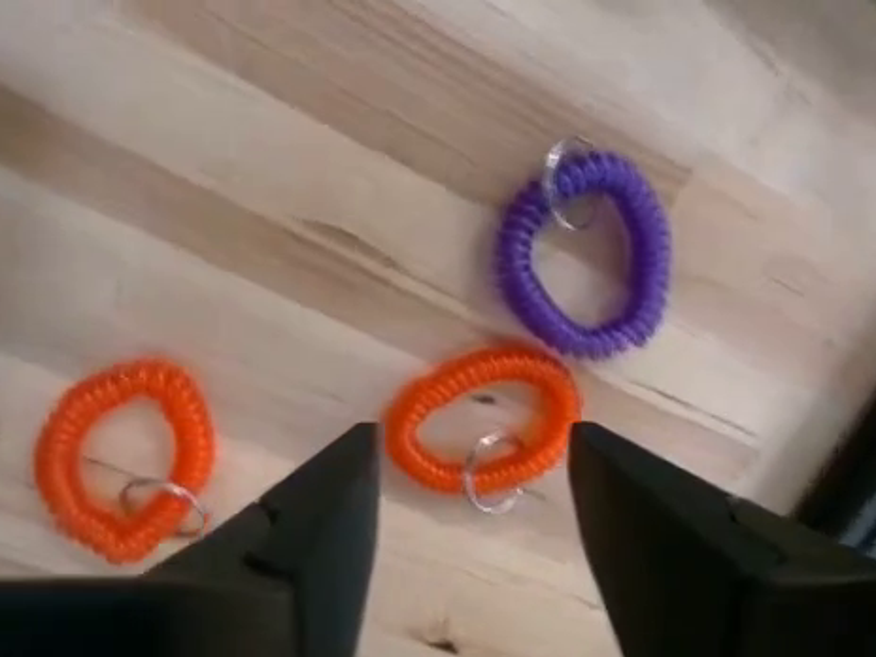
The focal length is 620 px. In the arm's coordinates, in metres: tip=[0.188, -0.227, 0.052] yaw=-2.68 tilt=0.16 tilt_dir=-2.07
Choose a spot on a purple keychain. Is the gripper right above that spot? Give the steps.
Purple keychain: at (584, 255)
Where the gripper would land: (429, 345)
Gap right in the image ≈ 0.043 m
Gap up in the image ≈ 0.024 m
Image right, in the arm's axes = (cos(yaw), sin(yaw)) = (cos(-2.68), sin(-2.68)) = (-0.895, -0.445)
Image up, in the arm's axes = (-sin(yaw), cos(yaw)) = (0.445, -0.895)
Move = gap right × image right + gap up × image up = 0.043 × (-0.895, -0.445) + 0.024 × (0.445, -0.895) = (-0.028, -0.041) m
Target = tip + move = (0.188, -0.227) + (-0.028, -0.041) = (0.160, -0.268) m
Distance to move = √((-0.028)² + (-0.041)²) = 0.050 m
Lined up (within 0.02 m)? 0.050 ≥ 0.02, so no
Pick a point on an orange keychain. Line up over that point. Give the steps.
Orange keychain: at (484, 420)
Where the gripper would land: (429, 345)
Gap right in the image ≈ 0.016 m
Gap up in the image ≈ -0.024 m
Image right, in the arm's axes = (cos(yaw), sin(yaw)) = (cos(-2.68), sin(-2.68)) = (-0.895, -0.445)
Image up, in the arm's axes = (-sin(yaw), cos(yaw)) = (0.445, -0.895)
Move = gap right × image right + gap up × image up = 0.016 × (-0.895, -0.445) + (-0.024) × (0.445, -0.895) = (-0.025, 0.014) m
Target = tip + move = (0.188, -0.227) + (-0.025, 0.014) = (0.163, -0.213) m
Distance to move = √((-0.025)² + 0.014²) = 0.029 m
Already lined up (within 0.02 m)? 0.029 ≥ 0.02, so no
